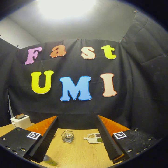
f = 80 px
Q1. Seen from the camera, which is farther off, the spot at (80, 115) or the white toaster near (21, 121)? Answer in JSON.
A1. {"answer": "spot at (80, 115)"}

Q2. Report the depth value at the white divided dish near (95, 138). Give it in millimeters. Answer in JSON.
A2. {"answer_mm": 444}

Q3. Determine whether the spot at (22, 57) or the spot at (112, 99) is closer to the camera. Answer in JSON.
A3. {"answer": "spot at (112, 99)"}

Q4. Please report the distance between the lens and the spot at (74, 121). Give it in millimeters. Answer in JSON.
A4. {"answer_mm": 711}

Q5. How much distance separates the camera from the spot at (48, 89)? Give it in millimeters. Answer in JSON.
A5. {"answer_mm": 782}

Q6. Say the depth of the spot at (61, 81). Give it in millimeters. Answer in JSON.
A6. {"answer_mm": 799}

